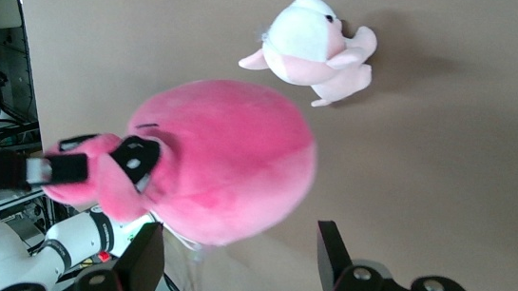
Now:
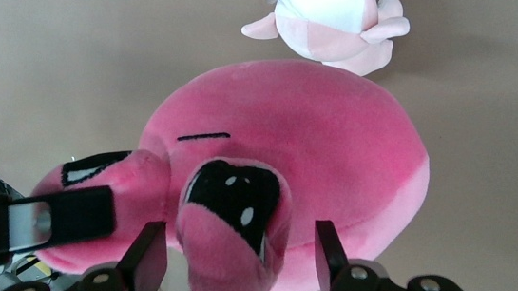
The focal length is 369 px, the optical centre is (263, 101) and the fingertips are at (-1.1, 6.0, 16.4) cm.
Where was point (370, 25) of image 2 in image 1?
[332, 54]
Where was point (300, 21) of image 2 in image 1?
[277, 54]
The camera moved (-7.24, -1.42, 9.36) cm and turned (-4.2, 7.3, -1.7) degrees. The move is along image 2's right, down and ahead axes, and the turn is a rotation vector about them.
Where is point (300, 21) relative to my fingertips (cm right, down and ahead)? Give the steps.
Match in image 1: (277, 54)
Lens distortion: small
Without the rotation = (277, 54) rotated by (4.2, -7.3, 1.7) degrees = (232, 26)
Disparity in x = 232 - 300 = -68 px
Pixels from centre = 232 - 263 = -31 px
Depth = (focal length · move right - pixels from centre · move ahead) / disparity = (369 · (-7.24) - (-31) · 9.36) / (-68) = (-2671.56 - (-290.16)) / (-68) = -2381.4 / (-68) = 35.0 cm
Right of the camera = (x - centre x) · depth / focal length = (300 - 263) · 35.0 / 369 = 3.5 cm
Down from the camera = (y - centre y) · depth / focal length = (21 - 101) · 35.0 / 369 = -7.6 cm
From the fingertips = (right, down, depth) - fingertips = (3.5, -7.6, 35.0) - (-1.1, 6.0, 16.4) = (4.6, -13.6, 18.6) cm
Between the fingers? no
